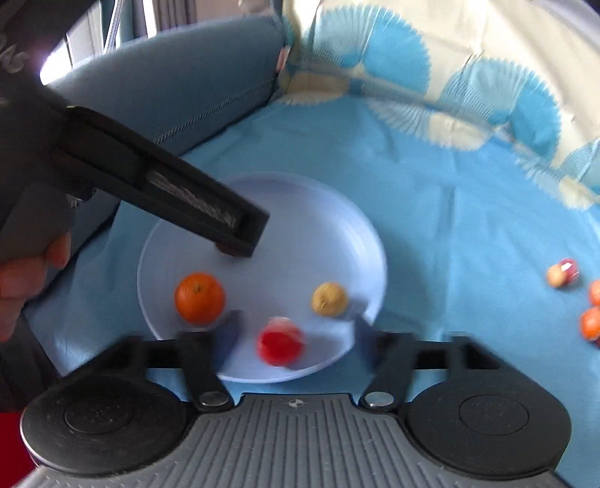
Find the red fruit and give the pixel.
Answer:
(279, 341)

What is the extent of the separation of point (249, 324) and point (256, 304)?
0.018 m

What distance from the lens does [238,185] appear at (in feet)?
0.884

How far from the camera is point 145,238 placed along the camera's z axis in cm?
24.4

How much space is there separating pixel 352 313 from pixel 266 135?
0.963ft

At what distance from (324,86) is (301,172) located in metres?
0.297

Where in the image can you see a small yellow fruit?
(328,299)

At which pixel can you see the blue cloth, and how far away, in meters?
[450,232], 0.277 meters

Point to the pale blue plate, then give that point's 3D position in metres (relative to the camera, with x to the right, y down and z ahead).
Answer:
(349, 225), at (0.046, -0.023, 0.247)

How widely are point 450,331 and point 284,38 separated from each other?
57.3 cm

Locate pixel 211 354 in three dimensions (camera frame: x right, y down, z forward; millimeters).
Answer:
(-26, 31, 78)

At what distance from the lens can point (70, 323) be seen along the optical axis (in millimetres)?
182

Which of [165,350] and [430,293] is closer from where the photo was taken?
[165,350]

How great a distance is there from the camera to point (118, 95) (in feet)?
0.759

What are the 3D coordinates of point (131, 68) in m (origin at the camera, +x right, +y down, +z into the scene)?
(-0.201, -0.221, 0.241)

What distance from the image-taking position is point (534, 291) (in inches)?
8.91

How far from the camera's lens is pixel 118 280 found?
8.33 inches

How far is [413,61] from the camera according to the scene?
39.7 centimetres

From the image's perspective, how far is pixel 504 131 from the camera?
388mm

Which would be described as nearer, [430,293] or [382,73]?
[430,293]

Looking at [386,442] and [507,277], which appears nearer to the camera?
[386,442]
